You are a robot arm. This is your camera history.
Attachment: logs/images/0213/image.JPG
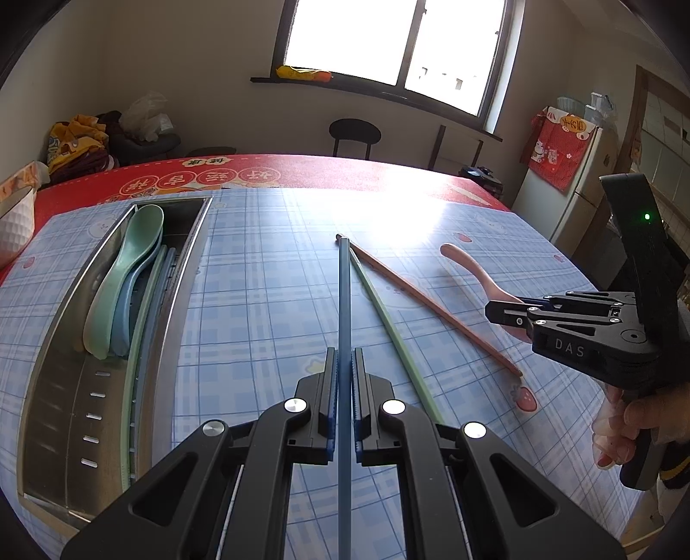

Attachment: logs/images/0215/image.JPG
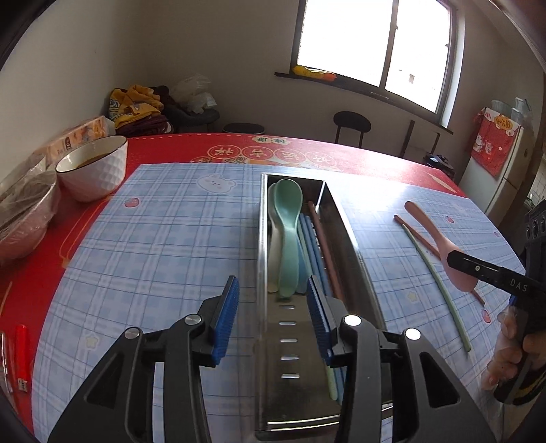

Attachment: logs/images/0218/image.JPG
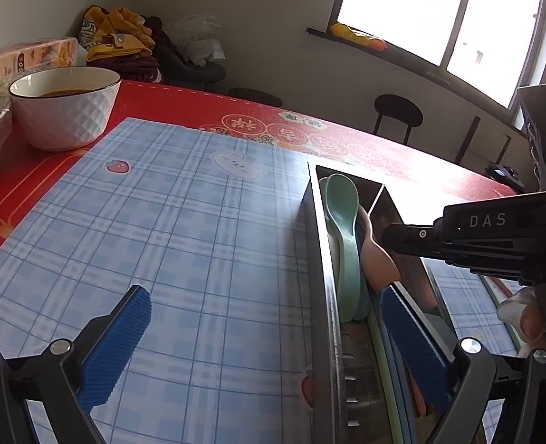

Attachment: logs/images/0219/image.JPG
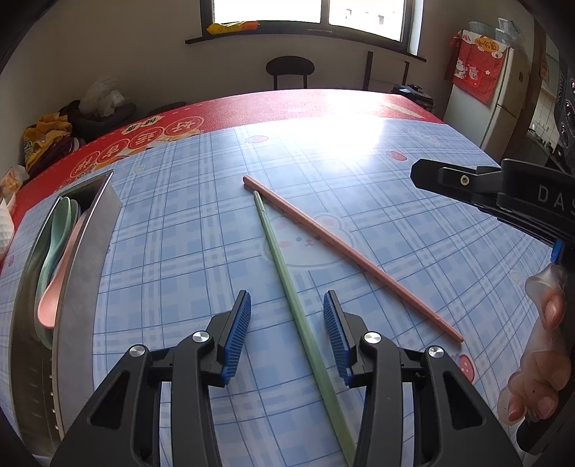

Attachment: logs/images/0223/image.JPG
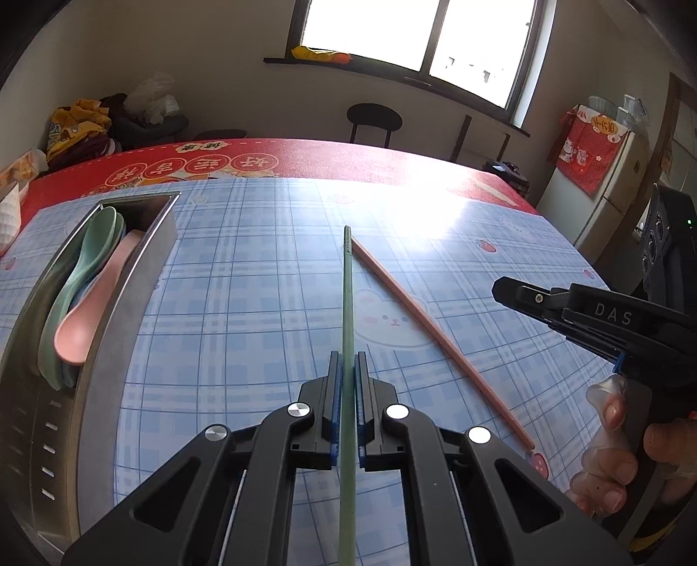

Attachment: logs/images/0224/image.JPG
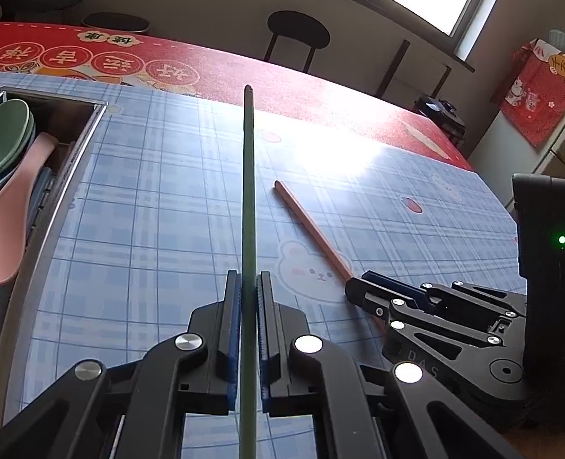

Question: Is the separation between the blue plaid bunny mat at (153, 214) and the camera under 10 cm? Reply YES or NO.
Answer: NO

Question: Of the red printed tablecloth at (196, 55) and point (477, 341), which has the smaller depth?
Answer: point (477, 341)

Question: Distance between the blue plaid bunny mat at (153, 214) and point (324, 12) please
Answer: 124.1 cm

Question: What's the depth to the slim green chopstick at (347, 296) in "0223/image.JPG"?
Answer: 16.0 cm

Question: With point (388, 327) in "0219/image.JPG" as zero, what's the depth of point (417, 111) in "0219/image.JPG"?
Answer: 29.6 cm

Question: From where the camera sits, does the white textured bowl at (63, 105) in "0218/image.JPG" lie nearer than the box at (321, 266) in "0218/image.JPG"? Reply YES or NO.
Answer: NO

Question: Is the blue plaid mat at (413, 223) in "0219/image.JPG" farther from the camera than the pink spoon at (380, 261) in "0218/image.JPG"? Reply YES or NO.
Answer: NO

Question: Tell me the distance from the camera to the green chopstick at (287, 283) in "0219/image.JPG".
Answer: 13.3 cm

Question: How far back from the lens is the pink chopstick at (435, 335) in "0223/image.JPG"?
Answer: 17.6 cm

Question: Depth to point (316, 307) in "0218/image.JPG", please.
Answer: 18.3 cm

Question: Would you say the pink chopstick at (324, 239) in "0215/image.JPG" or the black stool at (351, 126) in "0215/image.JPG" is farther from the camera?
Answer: the black stool

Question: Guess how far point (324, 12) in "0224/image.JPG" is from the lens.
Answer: 107.8 cm

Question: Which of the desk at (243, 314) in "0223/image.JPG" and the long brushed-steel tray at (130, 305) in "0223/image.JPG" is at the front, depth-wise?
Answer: the long brushed-steel tray

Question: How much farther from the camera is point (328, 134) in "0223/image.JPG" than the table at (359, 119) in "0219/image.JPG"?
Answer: 74.3 cm

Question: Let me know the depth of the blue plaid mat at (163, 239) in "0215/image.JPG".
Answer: 22.0 cm

